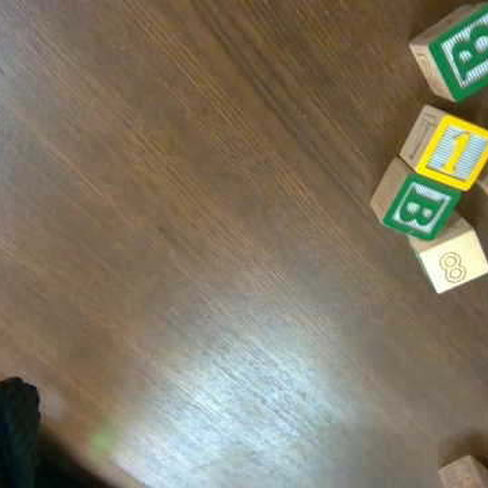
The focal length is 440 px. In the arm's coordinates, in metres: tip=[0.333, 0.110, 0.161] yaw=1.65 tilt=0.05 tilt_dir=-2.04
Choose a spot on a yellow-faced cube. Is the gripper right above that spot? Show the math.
Yellow-faced cube: pixel (448, 148)
Where the gripper would land: (266, 179)
Error right in the picture ≈ 0.085 m
Error up in the picture ≈ 0.026 m
Picture right, in the arm's axes = (cos(yaw), sin(yaw)) = (cos(1.65), sin(1.65)) = (-0.079, 0.997)
Picture up, in the arm's axes = (-sin(yaw), cos(yaw)) = (-0.997, -0.079)
Move = error right * picture right + error up * picture up = 0.085 * (-0.079, 0.997) + 0.026 * (-0.997, -0.079) = (-0.033, 0.083) m
New position = tip + move = (0.333, 0.110) + (-0.033, 0.083) = (0.300, 0.193) m
Distance to move = sqrt((-0.033)^2 + 0.083^2) = 0.089 m
Lined up (within 0.02 m)? 0.089 >= 0.02, so no
